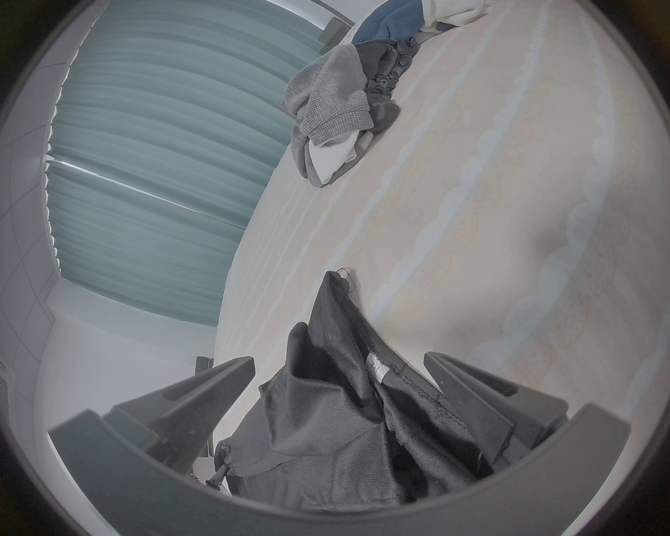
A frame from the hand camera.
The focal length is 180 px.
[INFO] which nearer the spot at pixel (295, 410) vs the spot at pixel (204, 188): spot at pixel (295, 410)
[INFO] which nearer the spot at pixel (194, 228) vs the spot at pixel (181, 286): spot at pixel (194, 228)
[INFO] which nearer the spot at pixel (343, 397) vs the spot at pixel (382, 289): spot at pixel (343, 397)
